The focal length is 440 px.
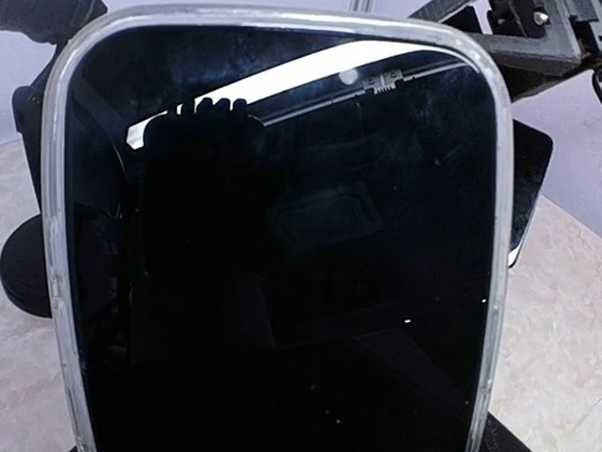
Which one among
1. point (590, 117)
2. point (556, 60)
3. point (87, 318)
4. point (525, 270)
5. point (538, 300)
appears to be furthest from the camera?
point (590, 117)

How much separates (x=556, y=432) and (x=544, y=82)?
0.254 metres

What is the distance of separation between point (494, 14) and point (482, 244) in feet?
0.582

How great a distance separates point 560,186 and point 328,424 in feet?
2.151

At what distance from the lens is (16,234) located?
31.1cm

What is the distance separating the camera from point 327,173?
0.207 ft

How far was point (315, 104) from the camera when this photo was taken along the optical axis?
0.202ft

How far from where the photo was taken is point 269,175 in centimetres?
6.2

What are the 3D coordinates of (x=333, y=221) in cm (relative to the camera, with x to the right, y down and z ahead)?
(0.5, -0.1, 6.4)

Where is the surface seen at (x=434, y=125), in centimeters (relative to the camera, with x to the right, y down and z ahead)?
(2.1, -1.5, 6.5)

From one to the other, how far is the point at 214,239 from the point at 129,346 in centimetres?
2.1

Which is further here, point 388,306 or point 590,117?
point 590,117

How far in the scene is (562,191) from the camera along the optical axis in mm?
585

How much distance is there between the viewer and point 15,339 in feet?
0.846

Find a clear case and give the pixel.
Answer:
(501, 230)

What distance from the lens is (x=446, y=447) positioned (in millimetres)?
70

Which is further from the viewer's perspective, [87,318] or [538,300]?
[538,300]

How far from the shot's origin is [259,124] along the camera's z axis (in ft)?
0.198
